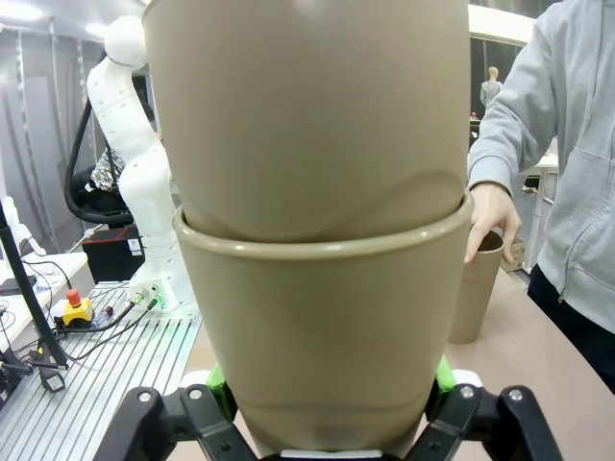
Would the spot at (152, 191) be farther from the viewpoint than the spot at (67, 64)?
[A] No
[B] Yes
A
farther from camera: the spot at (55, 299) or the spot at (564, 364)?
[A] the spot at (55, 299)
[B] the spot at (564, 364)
A
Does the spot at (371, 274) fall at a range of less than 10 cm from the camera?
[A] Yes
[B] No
A
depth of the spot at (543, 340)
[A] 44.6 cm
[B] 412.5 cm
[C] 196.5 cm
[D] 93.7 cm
A
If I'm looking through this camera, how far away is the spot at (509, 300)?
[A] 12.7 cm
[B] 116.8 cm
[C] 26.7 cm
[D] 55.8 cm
D
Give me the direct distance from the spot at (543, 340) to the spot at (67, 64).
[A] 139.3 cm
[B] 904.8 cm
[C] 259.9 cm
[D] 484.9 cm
D
